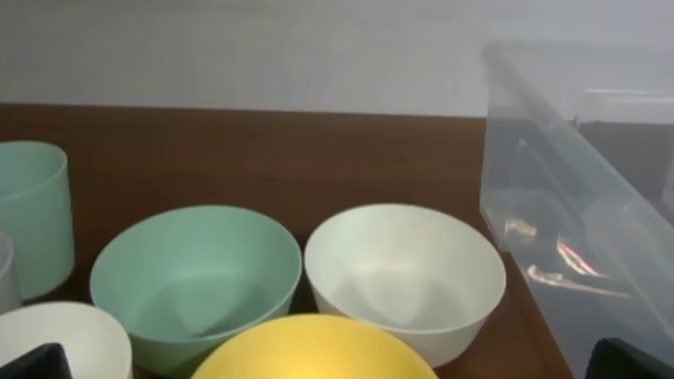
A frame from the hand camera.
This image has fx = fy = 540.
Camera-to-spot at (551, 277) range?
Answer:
about 33.5 cm
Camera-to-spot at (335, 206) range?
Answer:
about 45.8 cm
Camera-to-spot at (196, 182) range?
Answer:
about 48.4 cm
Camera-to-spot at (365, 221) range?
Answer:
about 37.2 cm
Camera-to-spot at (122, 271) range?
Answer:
about 32.8 cm
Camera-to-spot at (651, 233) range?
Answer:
about 20.4 cm
